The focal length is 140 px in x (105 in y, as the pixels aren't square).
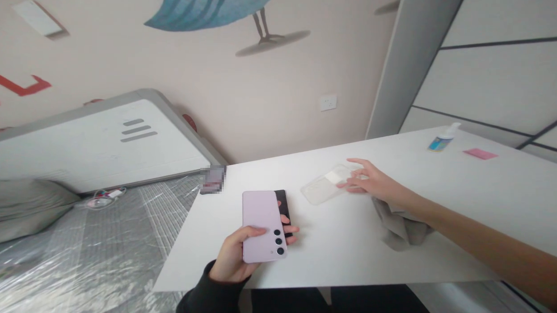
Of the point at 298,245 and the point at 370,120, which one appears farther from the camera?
the point at 370,120

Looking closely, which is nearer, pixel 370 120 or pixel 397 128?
pixel 397 128

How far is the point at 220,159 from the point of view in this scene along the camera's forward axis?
87.8cm

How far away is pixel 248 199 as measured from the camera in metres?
0.271

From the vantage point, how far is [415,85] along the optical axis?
2.094 feet

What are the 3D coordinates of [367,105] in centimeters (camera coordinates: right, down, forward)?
(49.2, -38.2, 84.3)

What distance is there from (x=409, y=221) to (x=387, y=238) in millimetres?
61

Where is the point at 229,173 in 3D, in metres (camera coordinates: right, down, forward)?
(-0.195, 0.091, 0.540)

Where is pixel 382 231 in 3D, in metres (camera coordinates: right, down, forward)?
(0.200, 0.193, 0.284)

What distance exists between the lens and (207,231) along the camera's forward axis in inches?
13.78

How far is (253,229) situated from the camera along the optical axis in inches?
8.69

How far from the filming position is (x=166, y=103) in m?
0.582

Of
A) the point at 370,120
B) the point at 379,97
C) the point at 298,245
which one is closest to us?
the point at 298,245

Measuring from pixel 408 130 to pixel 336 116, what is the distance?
1.165 ft

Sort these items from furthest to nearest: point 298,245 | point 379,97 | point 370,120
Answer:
point 370,120, point 379,97, point 298,245

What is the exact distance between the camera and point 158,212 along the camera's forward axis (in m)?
0.659

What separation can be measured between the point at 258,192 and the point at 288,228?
10.1 cm

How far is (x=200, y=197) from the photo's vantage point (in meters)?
0.457

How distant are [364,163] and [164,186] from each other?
1069 millimetres

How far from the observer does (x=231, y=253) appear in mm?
192

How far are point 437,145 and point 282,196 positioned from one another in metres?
0.451

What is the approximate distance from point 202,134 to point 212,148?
126 millimetres
